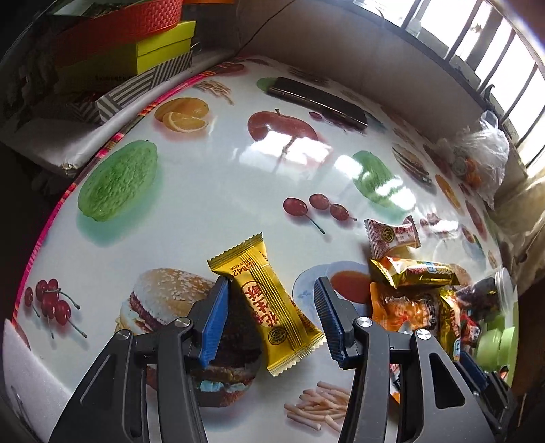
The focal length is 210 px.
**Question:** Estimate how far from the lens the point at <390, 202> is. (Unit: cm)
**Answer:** 20.7 cm.

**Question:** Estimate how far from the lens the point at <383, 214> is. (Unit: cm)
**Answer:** 19.4 cm.

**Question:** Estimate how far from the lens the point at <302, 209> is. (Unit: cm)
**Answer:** 17.1 cm.

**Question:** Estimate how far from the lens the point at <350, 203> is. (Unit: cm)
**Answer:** 18.8 cm.

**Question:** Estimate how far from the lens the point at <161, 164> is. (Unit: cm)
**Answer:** 15.8 cm.

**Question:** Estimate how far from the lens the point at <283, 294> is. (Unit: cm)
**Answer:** 11.2 cm.

